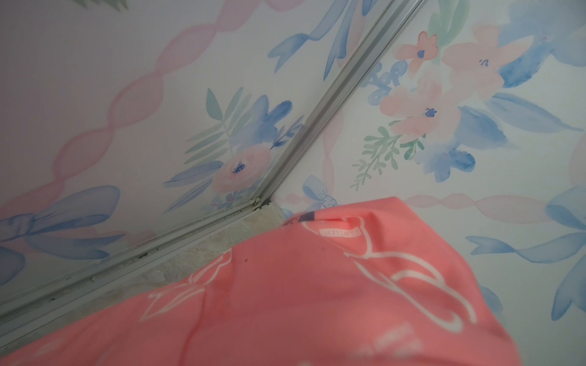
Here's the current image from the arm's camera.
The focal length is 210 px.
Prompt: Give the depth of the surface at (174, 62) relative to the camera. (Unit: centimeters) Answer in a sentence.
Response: In camera coordinates, the surface at (174, 62) has a depth of 15.5 centimeters.

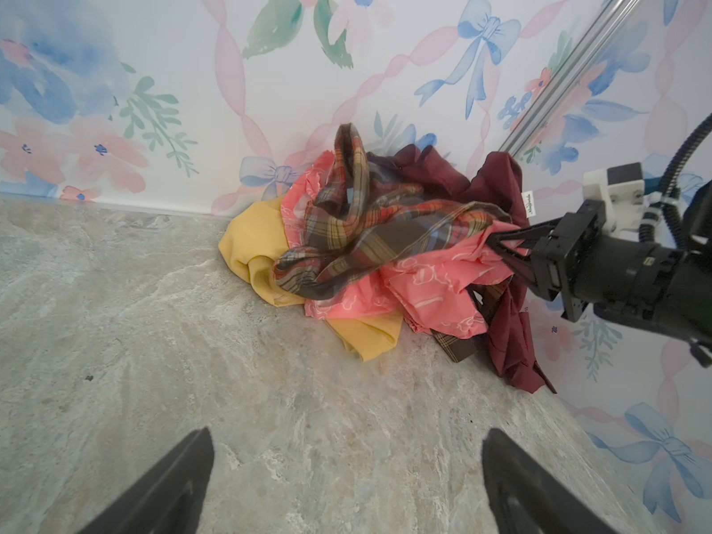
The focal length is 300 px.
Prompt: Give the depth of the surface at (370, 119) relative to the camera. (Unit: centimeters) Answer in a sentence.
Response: In camera coordinates, the surface at (370, 119) has a depth of 52.0 centimeters.

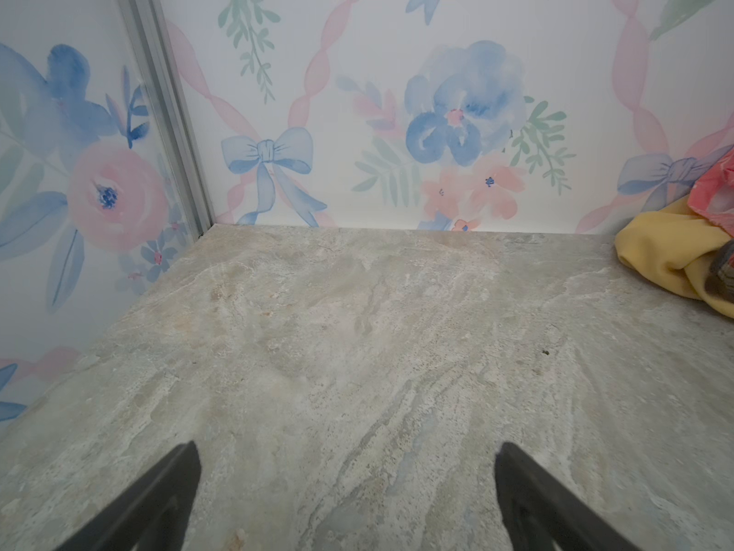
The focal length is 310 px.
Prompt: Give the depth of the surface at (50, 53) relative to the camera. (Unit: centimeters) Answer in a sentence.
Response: In camera coordinates, the surface at (50, 53) has a depth of 27.8 centimeters.

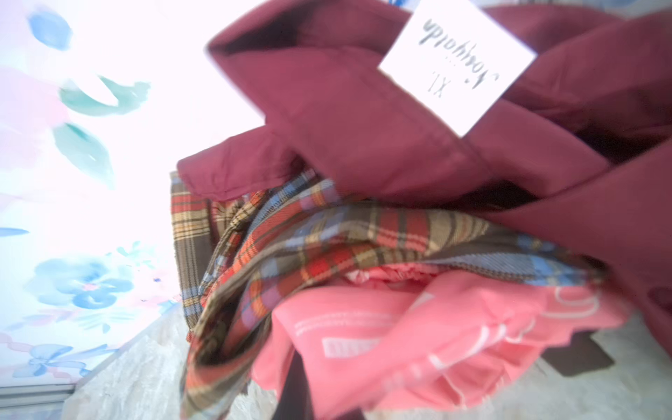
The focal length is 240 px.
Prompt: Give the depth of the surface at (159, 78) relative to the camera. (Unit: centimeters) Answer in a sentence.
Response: In camera coordinates, the surface at (159, 78) has a depth of 26.1 centimeters.

